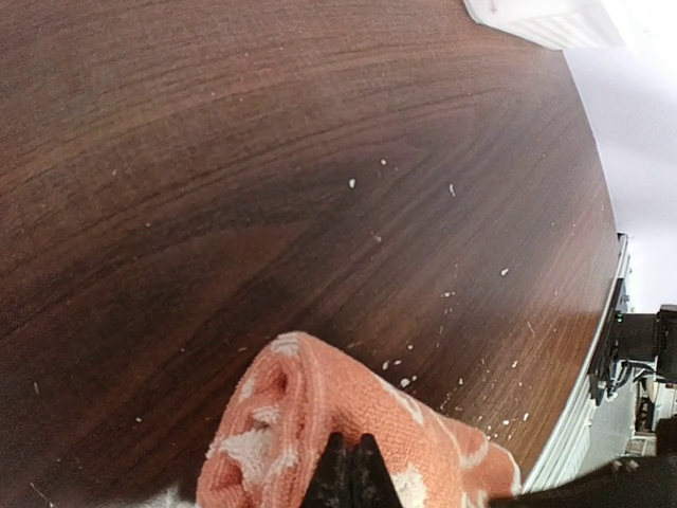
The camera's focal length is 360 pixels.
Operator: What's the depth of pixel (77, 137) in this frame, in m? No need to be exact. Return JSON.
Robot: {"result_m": 0.08}
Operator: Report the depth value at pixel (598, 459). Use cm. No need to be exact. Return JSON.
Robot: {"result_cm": 39}
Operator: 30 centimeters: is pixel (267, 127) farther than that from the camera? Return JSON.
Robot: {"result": false}
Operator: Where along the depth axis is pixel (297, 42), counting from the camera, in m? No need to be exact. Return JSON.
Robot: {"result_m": 0.13}
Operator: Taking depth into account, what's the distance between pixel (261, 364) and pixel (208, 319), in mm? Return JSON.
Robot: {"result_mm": 25}
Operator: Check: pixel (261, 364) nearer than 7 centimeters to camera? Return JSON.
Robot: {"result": false}
